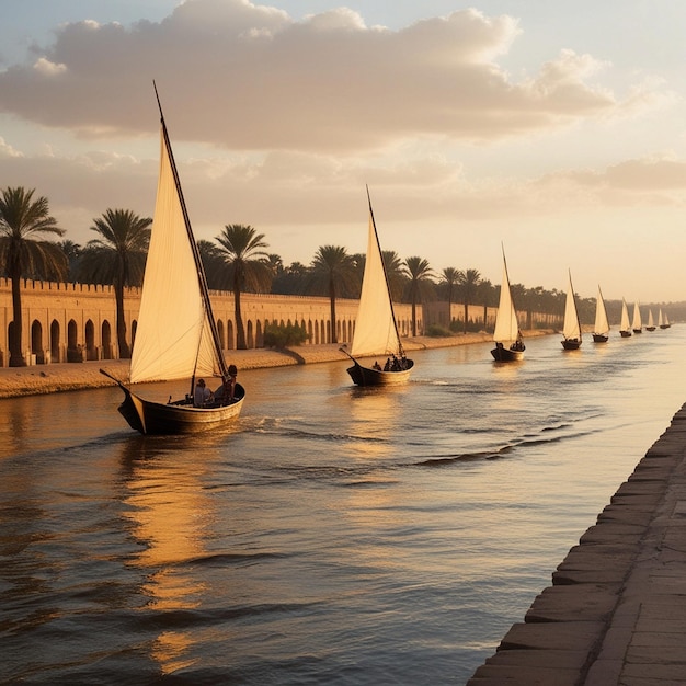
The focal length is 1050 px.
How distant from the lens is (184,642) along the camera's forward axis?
8.52 m

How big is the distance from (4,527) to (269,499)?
13.5ft

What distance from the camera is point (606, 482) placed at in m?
17.4

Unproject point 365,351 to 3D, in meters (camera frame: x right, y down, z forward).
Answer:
(1.00, 0.37, 46.50)

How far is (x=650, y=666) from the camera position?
5688 mm

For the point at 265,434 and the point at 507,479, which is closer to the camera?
the point at 507,479

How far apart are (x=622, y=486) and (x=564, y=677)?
7.69m

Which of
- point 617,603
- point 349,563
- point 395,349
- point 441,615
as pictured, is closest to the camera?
point 617,603

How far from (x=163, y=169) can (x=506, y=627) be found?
19713 mm

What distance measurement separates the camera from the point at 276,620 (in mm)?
9148

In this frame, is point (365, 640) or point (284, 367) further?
point (284, 367)

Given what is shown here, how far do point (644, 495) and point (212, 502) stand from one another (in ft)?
22.4

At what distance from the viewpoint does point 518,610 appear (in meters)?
9.28

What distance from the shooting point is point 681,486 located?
42.1 ft

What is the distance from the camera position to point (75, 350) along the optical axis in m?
52.1

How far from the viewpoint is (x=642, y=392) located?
135 ft

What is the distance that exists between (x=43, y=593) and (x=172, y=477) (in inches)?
345

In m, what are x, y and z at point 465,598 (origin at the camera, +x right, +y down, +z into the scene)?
(1.14, 2.39, 9.75)

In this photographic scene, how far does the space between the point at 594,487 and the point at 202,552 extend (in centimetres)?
740

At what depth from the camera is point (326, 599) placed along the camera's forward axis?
9.79 meters

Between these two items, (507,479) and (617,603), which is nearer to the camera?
(617,603)

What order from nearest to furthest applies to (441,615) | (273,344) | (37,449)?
(441,615) → (37,449) → (273,344)

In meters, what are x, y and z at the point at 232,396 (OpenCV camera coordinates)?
(-2.90, 1.40, 27.56)
